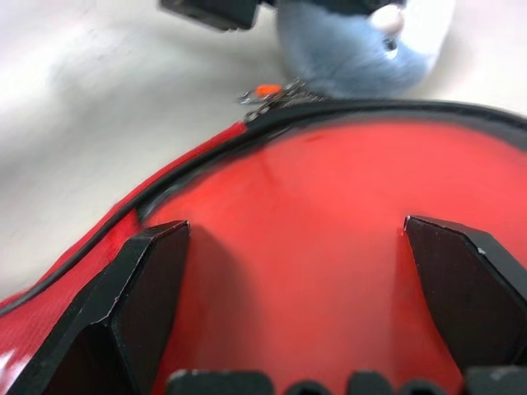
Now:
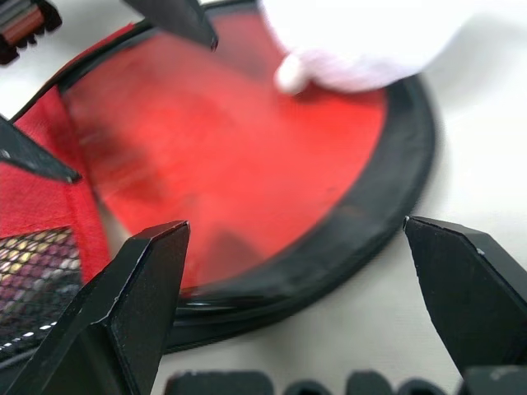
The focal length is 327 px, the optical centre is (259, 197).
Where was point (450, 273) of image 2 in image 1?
on the gripper
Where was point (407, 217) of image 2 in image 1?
on the gripper
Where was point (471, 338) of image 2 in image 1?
on the gripper
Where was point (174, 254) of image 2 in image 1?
on the gripper
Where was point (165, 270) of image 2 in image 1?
on the gripper
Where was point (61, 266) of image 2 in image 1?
out of view
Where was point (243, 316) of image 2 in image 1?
out of view
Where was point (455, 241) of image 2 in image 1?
on the gripper
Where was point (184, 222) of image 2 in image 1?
on the gripper
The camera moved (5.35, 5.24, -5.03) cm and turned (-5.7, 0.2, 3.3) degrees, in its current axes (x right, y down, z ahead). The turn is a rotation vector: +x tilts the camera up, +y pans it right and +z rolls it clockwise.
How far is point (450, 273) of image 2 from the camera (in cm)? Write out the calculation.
In image 1: it moves with the camera, so can't triangulate
Estimated depth ≈ 7.8 cm
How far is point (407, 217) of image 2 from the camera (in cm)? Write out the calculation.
In image 1: it moves with the camera, so can't triangulate
Estimated depth ≈ 9.8 cm
